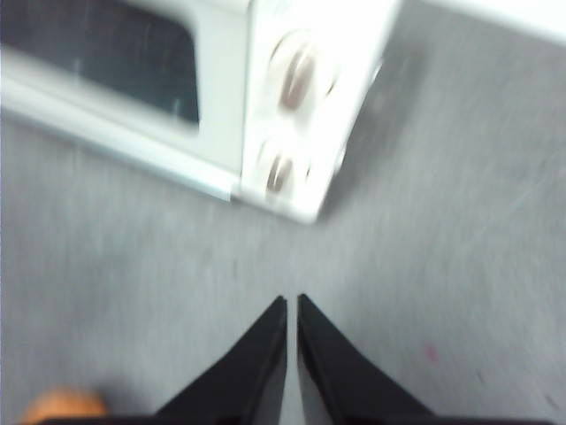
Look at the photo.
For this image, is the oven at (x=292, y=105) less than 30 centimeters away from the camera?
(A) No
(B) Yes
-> B
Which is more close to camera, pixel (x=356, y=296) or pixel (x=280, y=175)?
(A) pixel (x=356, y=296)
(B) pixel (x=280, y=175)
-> B
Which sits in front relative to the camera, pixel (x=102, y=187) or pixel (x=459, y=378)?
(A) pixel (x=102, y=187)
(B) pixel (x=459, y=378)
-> B
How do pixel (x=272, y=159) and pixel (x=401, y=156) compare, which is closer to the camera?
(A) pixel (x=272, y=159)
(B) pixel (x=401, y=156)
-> A
